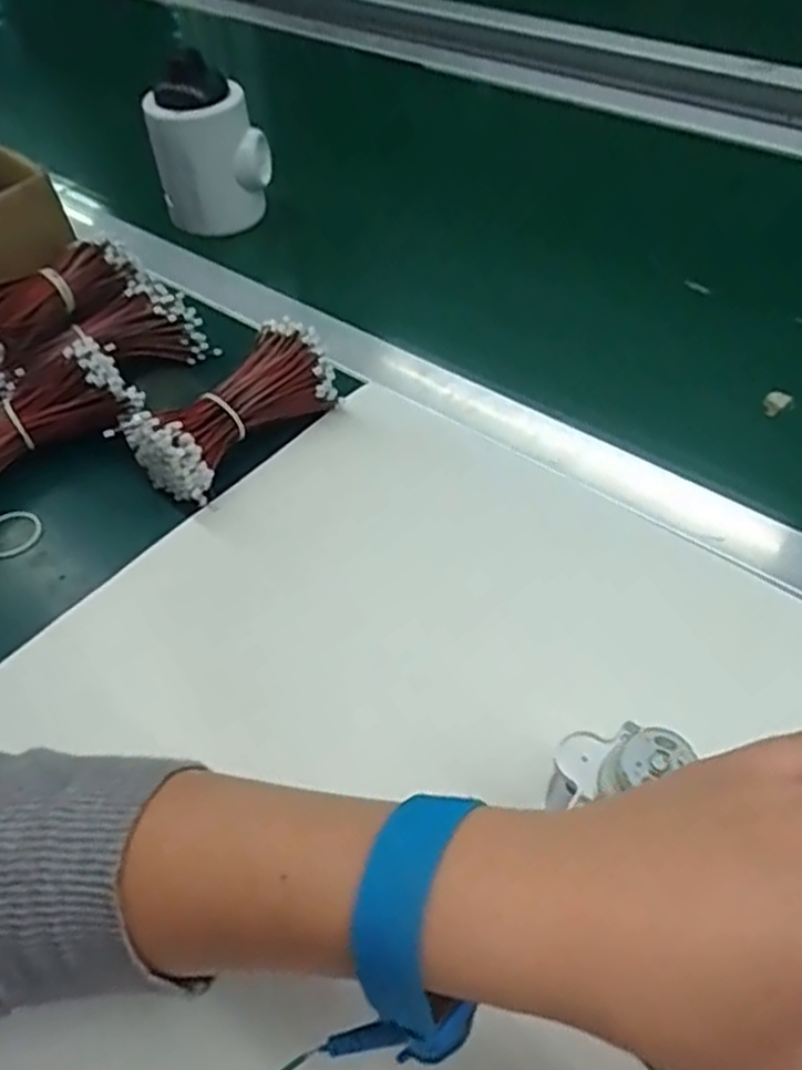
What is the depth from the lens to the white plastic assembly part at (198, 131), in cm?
68.0
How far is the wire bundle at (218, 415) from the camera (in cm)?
48.4
